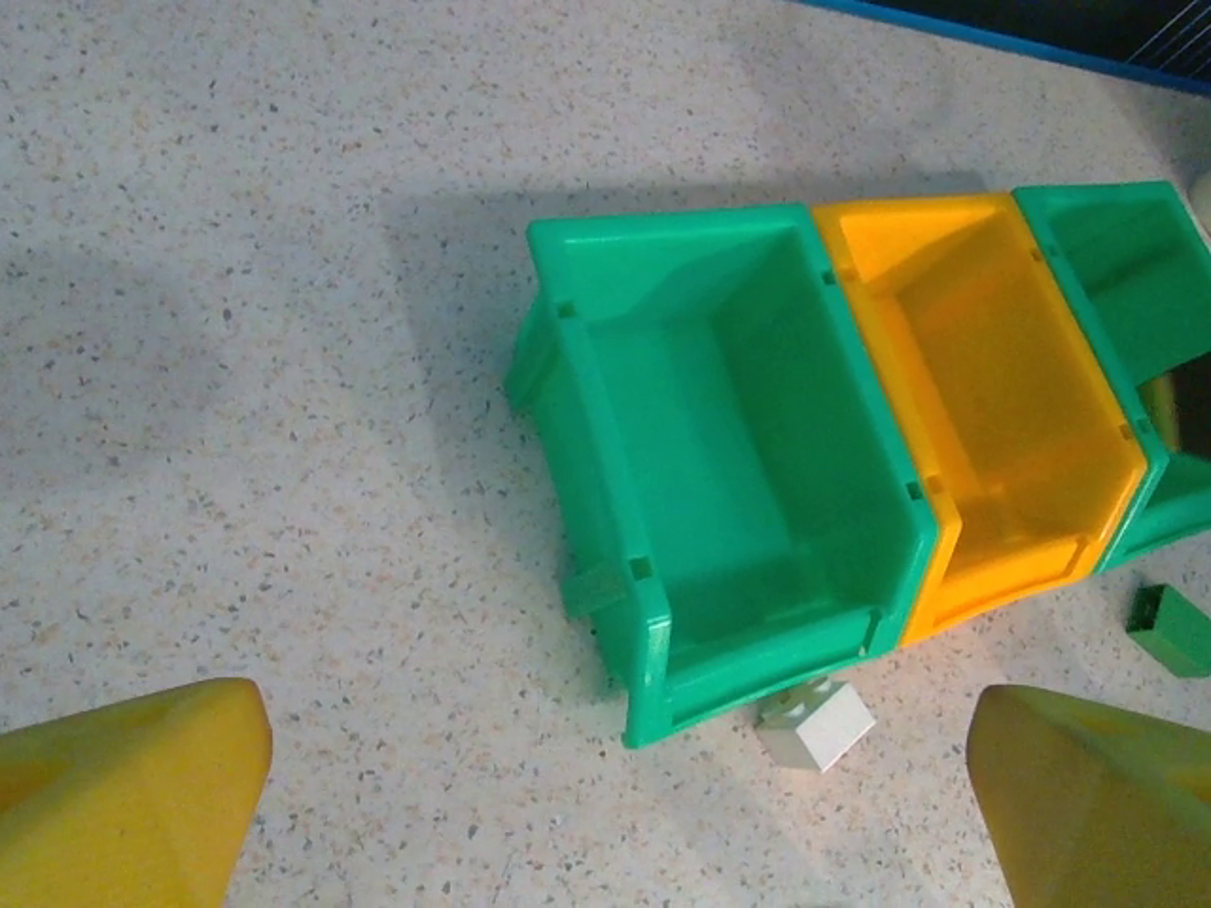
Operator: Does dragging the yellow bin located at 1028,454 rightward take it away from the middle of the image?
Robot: yes
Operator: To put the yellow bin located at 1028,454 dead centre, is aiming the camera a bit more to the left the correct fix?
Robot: no
